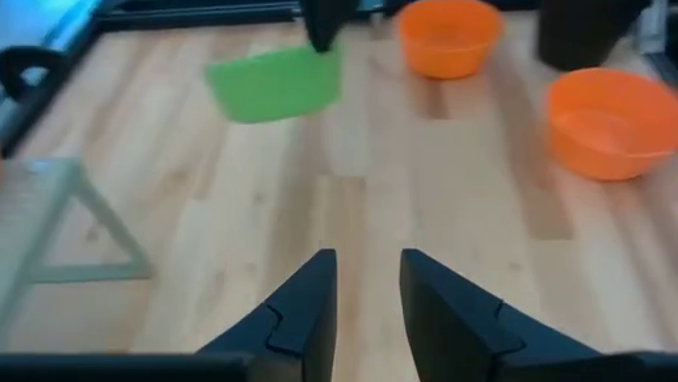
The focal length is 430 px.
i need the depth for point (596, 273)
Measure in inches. The camera is 13 in from point (596, 273).
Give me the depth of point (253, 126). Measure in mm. Close to 478 mm.
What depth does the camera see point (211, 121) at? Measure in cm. Somewhere near 49 cm.
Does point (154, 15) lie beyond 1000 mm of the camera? No
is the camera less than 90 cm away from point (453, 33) Yes
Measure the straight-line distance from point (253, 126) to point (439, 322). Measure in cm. They're about 43 cm apart.
